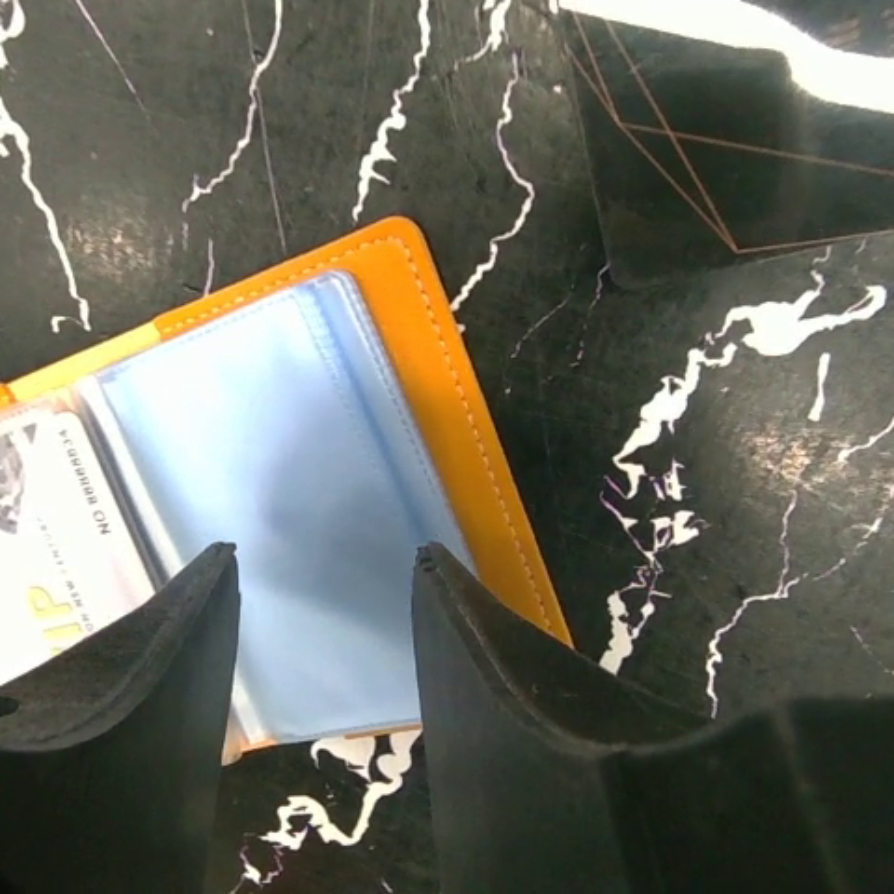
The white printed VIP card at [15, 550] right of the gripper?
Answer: no
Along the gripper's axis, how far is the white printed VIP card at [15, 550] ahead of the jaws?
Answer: Approximately 0.024 metres.
